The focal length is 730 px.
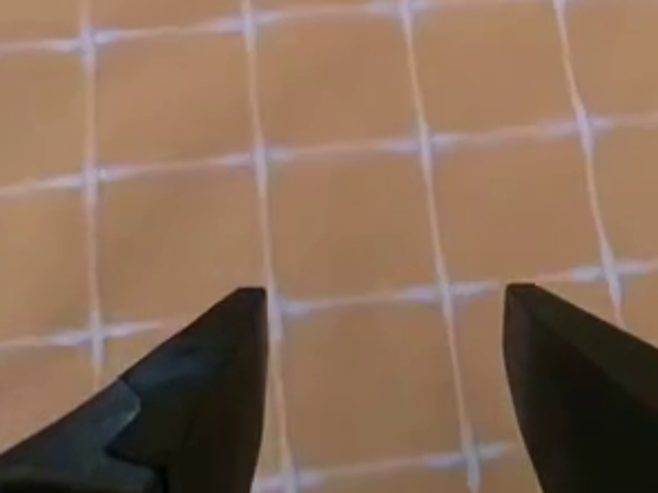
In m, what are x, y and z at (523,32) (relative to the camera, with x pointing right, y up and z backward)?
(0.046, 0.051, -0.170)

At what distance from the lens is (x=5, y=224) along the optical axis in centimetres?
15.5

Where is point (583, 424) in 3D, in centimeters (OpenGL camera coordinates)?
(2.8, -2.0, -8.2)

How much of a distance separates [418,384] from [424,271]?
0.079 feet

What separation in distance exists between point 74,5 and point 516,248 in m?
0.12

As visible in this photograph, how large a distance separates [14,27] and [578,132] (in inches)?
5.21

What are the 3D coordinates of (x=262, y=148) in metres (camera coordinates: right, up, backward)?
(-0.015, 0.022, -0.161)

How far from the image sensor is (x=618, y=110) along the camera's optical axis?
0.17m

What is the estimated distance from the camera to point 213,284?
0.508ft

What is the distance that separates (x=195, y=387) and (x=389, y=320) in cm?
8.6

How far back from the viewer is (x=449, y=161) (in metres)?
0.16

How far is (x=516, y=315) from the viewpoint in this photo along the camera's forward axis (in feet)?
0.33

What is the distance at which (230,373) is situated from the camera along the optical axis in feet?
0.27

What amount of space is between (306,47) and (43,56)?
0.06 m

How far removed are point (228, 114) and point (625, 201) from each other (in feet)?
0.30

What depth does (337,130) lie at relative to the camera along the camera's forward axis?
0.16 m

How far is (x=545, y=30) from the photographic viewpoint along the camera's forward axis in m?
0.17

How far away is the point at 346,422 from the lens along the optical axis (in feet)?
0.49
